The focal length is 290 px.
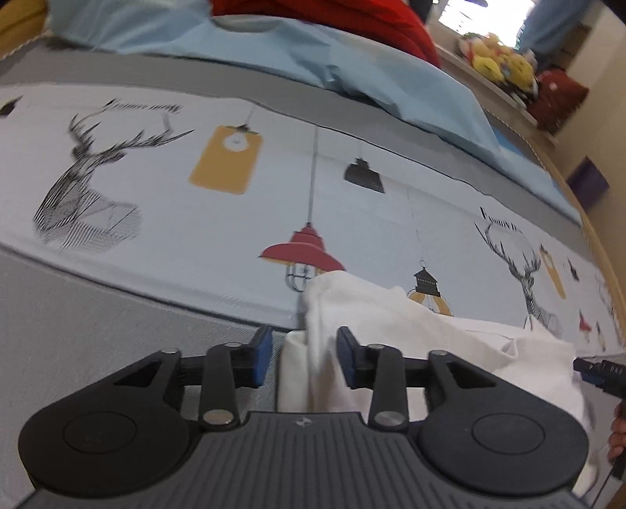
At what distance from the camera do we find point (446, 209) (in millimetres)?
397

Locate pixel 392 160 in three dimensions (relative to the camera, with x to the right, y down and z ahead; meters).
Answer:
(0.137, -0.162, 0.423)

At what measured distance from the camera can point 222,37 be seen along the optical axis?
46.3 cm

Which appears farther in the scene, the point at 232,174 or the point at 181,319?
the point at 232,174

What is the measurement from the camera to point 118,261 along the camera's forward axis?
0.20 meters

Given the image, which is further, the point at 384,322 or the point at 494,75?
the point at 494,75

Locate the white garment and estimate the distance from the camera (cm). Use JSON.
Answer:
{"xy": [411, 336], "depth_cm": 20.6}

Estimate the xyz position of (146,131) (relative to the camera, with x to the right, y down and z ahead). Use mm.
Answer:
(-200, -164, 293)

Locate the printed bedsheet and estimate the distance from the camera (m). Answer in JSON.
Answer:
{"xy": [155, 234], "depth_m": 0.229}

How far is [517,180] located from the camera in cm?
61.5

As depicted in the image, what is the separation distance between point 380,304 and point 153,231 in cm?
20.1

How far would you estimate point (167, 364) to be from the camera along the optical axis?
82mm

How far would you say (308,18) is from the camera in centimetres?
46.0

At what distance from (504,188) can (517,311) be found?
1.202 feet

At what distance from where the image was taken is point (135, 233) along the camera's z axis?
0.730 feet

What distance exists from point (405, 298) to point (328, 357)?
9.2 cm

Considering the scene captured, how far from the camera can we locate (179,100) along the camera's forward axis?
347mm

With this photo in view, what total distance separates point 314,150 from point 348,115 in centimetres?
16.3

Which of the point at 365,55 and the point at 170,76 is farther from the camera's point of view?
the point at 365,55
